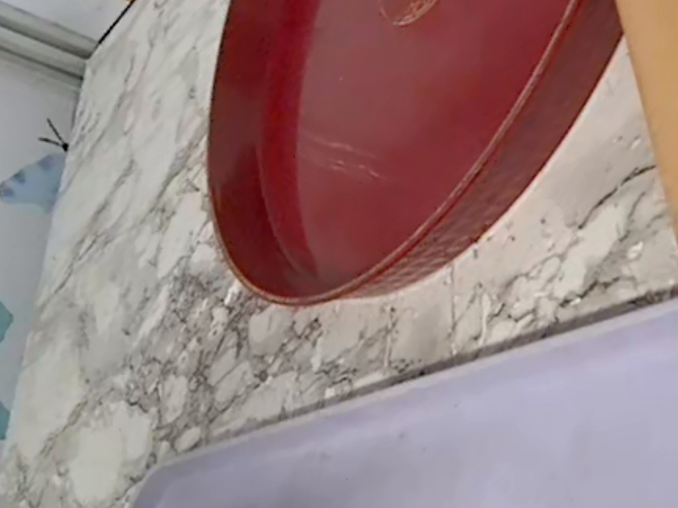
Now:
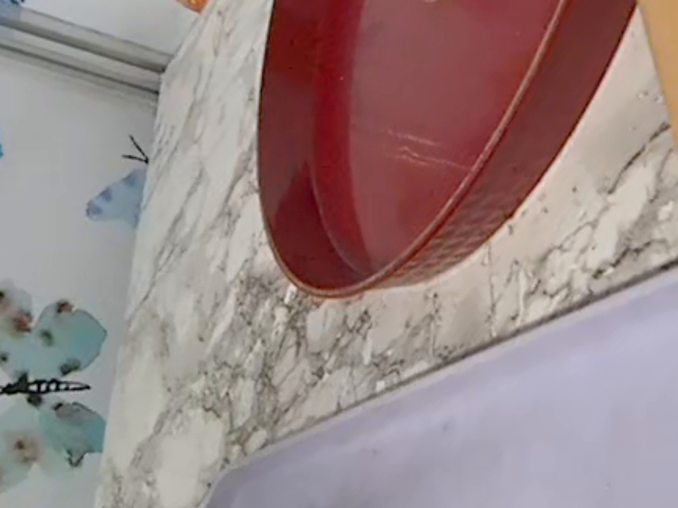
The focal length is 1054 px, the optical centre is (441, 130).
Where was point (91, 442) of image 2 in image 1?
out of view
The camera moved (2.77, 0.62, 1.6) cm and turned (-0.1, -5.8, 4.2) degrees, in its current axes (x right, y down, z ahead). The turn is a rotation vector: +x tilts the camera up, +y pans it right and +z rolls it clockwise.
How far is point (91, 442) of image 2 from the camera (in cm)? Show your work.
Match in image 1: out of view, so can't triangulate
Depth by eye ≈ 82.5 cm
